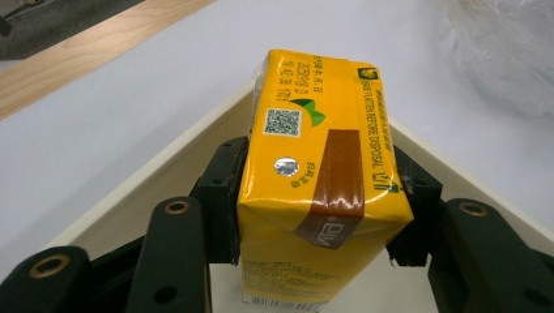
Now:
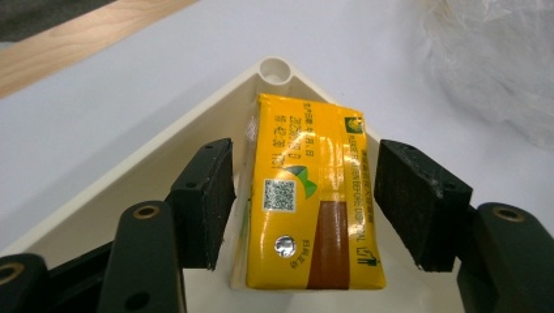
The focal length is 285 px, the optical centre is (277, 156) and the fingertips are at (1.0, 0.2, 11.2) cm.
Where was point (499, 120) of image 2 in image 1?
[539, 113]
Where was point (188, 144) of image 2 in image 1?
[205, 150]
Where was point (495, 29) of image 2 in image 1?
[535, 12]
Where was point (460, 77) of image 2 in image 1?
[492, 68]
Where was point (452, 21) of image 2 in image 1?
[481, 8]
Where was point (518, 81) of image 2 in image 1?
out of view
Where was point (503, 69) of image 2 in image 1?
[544, 56]
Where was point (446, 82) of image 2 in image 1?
[475, 75]
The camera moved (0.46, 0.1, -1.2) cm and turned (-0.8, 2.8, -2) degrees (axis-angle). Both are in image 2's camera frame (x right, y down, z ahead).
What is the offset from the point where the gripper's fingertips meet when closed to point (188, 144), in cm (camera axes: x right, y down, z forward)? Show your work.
Same point in image 1: (205, 150)
Lens distortion: small
With the camera's turn undone = (205, 150) rotated by (0.8, -2.8, 2) degrees = (190, 143)
Shift in x = 190 - 188 = 2 px, too small to triangulate
Depth ≈ 13.1 cm
Right of the camera = (x - centre x) * depth / focal length = (188 - 277) * 13.1 / 285 = -4.1 cm
Down from the camera = (y - centre y) * depth / focal length = (144 - 156) * 13.1 / 285 = -0.6 cm
From the fingertips = (right, down, depth) - fingertips = (-4.1, -0.6, 13.1) - (1.0, 0.2, 11.2) = (-5.1, -0.8, 1.9) cm
Between the fingers? no
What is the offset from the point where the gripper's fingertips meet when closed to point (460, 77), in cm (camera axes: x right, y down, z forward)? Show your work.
Same point in image 1: (492, 68)
Lens distortion: small
With the camera's turn undone = (492, 68) rotated by (0.8, -2.8, 2) degrees = (475, 74)
Shift in x = 475 - 460 = 15 px
Pixels from centre = 475 - 277 = 198 px
Depth = (focal length * move right - pixels from centre * move ahead) / shift = (285 * 0.46 - 198 * (-1.2)) / 15 = (131.1 - (-237.6)) / 15 = 368.7 / 15 = 24.6 cm
Right of the camera ≈ 16.0 cm
Down from the camera ≈ -6.9 cm
From the fingertips = (right, down, depth) - fingertips = (16.0, -6.9, 24.6) - (1.0, 0.2, 11.2) = (15.0, -7.1, 13.4) cm
Between the fingers? no
